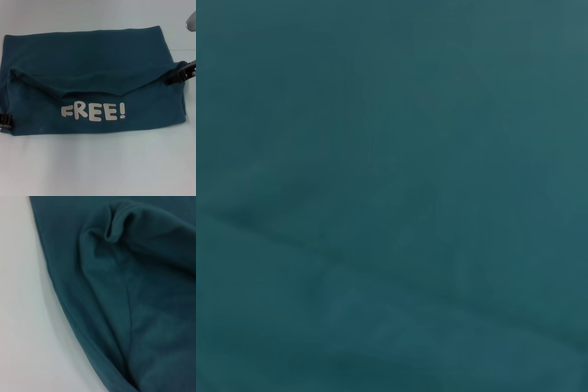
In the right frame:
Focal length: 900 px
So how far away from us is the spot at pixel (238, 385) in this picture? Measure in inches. 11.6 in.
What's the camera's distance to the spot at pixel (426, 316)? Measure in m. 0.311 m.
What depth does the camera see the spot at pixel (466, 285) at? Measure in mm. 324 mm.
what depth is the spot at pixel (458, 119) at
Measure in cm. 37.7 cm.
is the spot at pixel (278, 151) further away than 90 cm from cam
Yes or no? No.
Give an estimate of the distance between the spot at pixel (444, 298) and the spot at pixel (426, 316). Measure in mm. 11 mm.
